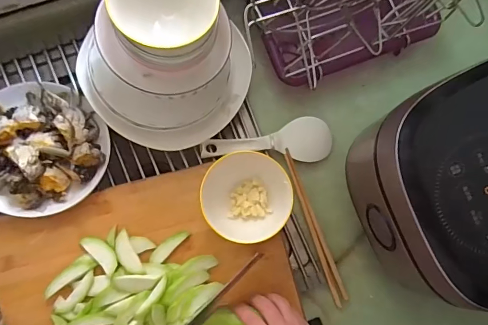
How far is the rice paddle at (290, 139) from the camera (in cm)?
55.8
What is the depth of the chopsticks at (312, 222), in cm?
55.8
